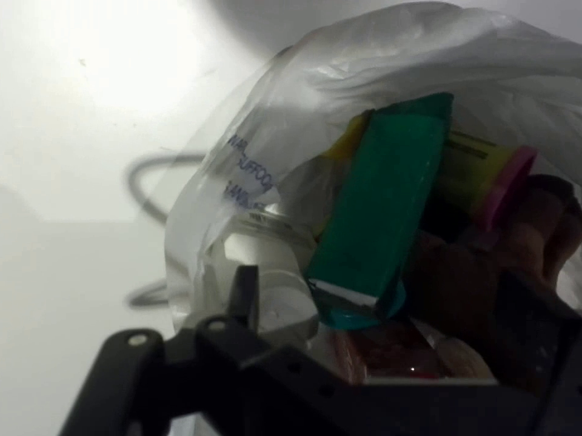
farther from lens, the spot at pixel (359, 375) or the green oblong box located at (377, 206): spot at pixel (359, 375)
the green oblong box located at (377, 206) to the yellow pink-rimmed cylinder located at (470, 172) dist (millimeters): 73
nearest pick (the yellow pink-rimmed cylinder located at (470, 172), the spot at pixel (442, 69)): spot at pixel (442, 69)
